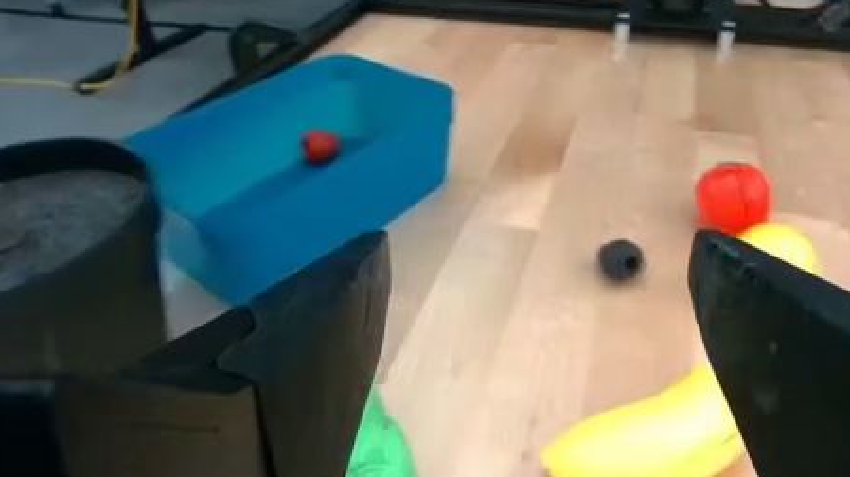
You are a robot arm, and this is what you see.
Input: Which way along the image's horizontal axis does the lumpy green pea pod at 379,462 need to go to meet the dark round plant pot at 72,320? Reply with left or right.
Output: left
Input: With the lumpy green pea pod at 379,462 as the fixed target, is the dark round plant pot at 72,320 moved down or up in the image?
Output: down
